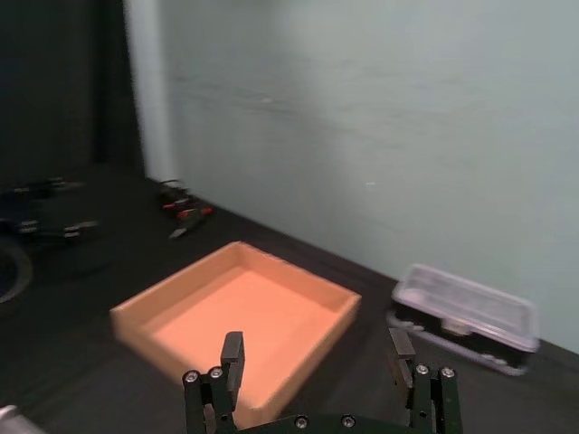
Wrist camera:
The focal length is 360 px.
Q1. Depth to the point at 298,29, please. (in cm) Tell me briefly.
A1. The camera is 79.9 cm from the point at 298,29.

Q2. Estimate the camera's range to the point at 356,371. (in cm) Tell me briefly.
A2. Close to 38.8 cm.

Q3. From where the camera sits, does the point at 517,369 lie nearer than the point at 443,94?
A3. Yes

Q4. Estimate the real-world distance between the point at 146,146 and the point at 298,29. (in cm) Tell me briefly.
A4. Best guess: 62.3 cm.

